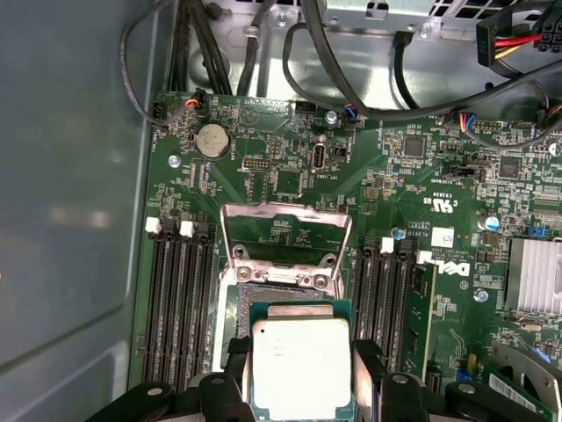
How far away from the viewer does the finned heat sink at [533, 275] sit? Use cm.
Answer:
19.8 centimetres.
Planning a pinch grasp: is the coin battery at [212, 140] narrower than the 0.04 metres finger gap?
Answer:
Yep.
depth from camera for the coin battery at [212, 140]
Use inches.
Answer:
8.3 inches.
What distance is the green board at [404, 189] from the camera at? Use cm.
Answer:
21.1 centimetres.
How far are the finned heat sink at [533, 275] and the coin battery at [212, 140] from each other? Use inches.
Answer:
8.1 inches.
